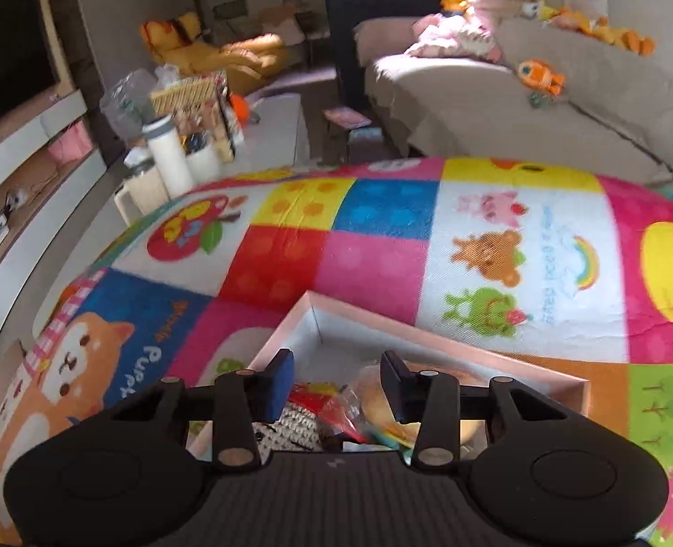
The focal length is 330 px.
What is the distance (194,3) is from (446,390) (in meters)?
5.891

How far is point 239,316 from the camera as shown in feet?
1.010

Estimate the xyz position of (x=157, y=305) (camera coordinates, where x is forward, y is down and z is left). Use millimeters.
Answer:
(328, 34, 192)

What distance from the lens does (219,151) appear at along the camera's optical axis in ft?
2.577

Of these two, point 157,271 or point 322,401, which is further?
point 157,271

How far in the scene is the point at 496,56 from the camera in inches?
49.27

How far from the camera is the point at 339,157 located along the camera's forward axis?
4.526 feet

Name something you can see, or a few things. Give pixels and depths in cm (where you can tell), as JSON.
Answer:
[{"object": "box", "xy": [422, 334], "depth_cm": 19.4}, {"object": "grey sofa", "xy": [535, 93], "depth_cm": 90.9}, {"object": "wrapped bun", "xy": [376, 402]}, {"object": "TV cabinet", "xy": [13, 152]}]

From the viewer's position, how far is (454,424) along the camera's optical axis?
65 mm

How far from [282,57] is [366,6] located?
0.654m

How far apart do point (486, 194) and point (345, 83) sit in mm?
1970

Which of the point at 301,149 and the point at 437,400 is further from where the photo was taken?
the point at 301,149

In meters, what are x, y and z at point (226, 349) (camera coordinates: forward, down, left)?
(0.284, 0.067, 0.097)

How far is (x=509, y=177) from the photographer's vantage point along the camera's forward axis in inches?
13.38

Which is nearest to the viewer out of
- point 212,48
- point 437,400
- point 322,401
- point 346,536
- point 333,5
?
point 346,536

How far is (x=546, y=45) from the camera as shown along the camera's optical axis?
934mm

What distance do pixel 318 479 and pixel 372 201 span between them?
32.5 cm

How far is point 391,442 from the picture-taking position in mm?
148
